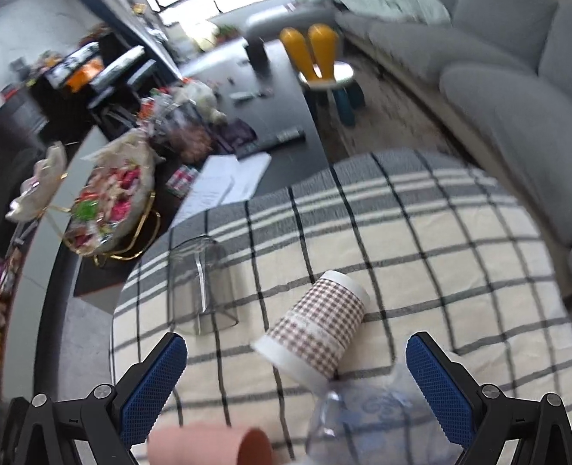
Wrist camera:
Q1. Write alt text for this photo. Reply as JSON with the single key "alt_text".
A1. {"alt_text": "A robot gripper with blue pads above a checked tablecloth holding several cups, with a grey sofa and a dark cabinet in the background."}

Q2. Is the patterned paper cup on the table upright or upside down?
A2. The patterned paper cup is upside down, with its wide rim on the cloth.

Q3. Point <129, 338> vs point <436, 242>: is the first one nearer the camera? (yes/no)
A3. No

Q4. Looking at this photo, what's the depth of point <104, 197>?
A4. 19.8 in

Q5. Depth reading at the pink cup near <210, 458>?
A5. 5.4 in

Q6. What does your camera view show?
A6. My two blue-padded gripper fingers are over a table with a cream and dark checked cloth, where clear cups, a patterned paper cup and a pink cup sit, with a cluttered dark cabinet and a grey sofa behind.

